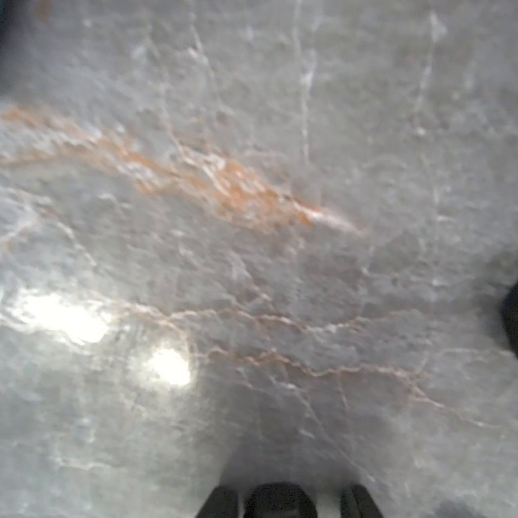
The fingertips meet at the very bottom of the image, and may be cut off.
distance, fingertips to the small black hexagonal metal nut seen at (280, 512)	10 mm
